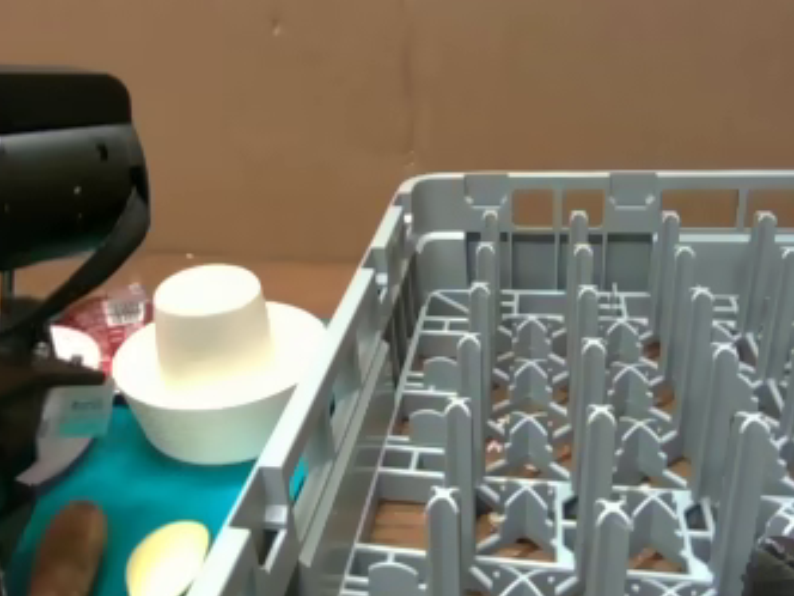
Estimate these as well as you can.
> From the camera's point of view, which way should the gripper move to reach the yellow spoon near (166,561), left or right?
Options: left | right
left
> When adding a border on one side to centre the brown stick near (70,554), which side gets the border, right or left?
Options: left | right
left
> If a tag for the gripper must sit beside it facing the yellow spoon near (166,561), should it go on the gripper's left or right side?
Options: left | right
left
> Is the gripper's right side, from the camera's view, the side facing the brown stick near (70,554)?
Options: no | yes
no
